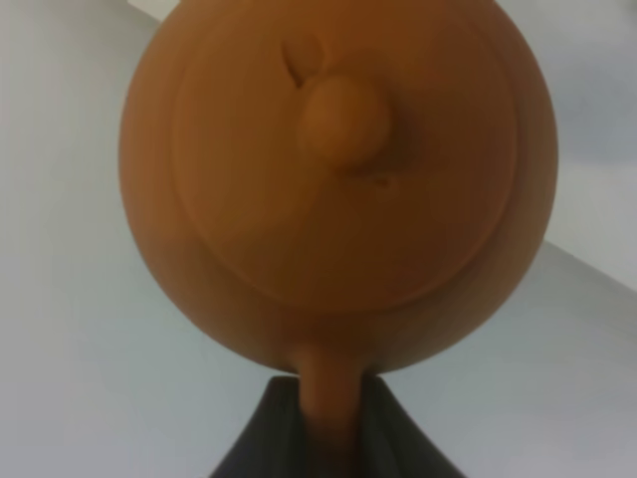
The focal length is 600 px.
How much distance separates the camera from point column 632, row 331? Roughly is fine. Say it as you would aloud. twenty-six centimetres
